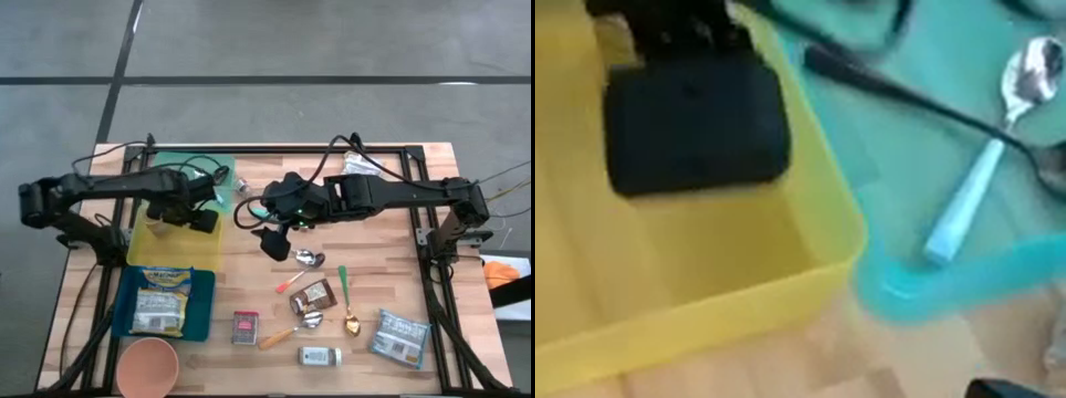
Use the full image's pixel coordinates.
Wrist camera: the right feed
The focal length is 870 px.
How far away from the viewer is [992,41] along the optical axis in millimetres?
529

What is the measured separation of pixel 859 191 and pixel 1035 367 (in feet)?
0.401

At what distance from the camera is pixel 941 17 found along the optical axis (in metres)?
0.539

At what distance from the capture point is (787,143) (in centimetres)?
28.9

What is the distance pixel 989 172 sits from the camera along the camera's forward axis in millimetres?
476

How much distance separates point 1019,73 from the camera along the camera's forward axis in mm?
508

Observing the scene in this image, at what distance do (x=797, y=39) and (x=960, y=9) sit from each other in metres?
0.098

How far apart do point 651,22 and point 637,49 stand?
0.015 meters

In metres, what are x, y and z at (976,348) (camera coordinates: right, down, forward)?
(0.081, 0.072, 0.430)

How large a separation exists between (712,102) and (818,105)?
0.708 ft

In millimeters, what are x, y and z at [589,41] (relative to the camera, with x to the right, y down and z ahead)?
(-126, -94, 514)

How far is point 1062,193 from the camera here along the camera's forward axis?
0.473 meters

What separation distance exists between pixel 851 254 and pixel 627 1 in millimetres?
154

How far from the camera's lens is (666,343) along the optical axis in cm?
38.2

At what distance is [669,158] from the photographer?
27.8 cm

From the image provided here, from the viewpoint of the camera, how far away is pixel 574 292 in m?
0.425

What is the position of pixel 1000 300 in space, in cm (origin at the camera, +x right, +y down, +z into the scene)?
(9.4, 5.0, 44.5)

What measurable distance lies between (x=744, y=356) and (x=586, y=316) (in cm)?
8.0
